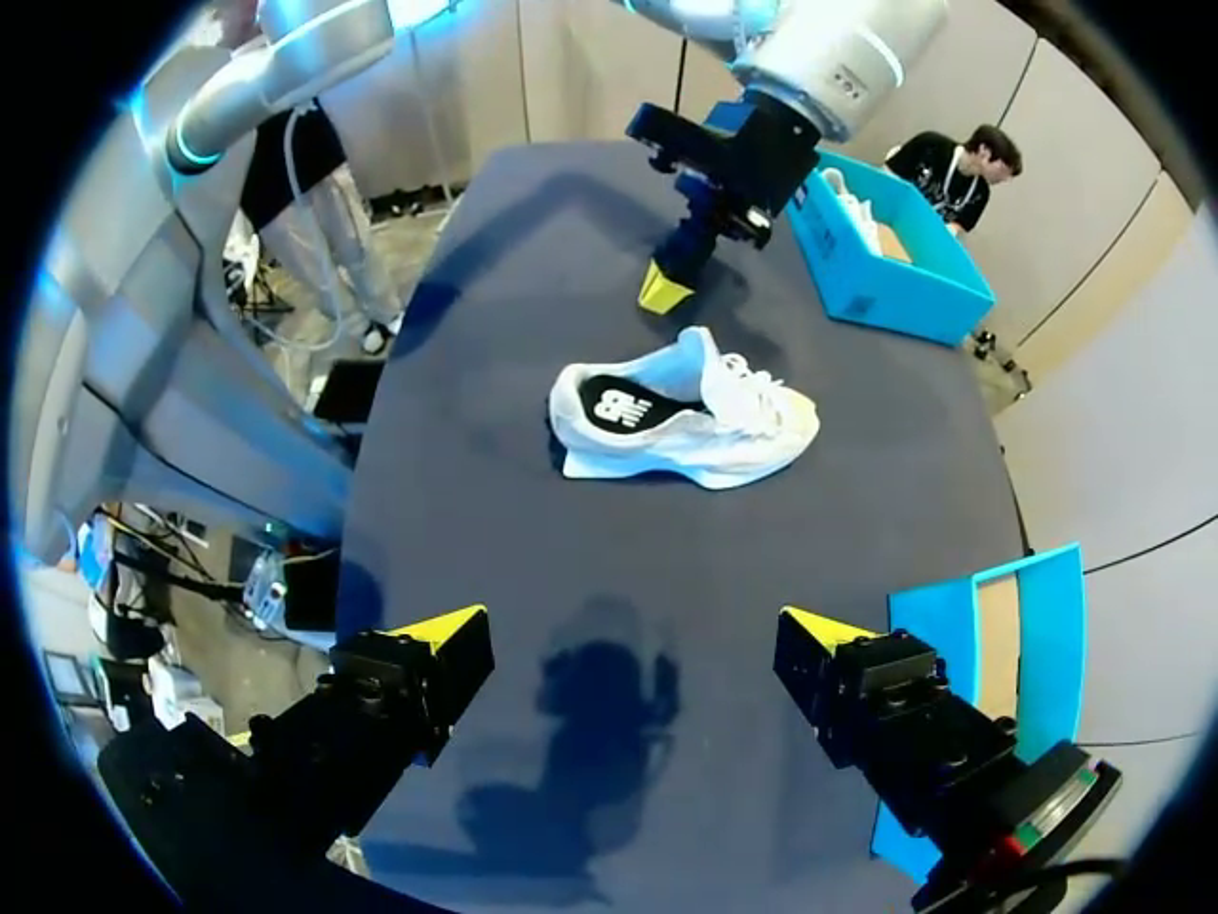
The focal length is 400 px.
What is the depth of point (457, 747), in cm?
31.2
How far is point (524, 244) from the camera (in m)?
0.560
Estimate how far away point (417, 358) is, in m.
0.473
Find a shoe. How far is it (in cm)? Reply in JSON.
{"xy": [737, 410], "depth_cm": 34.8}
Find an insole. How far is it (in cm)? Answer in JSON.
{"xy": [619, 404], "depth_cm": 38.4}
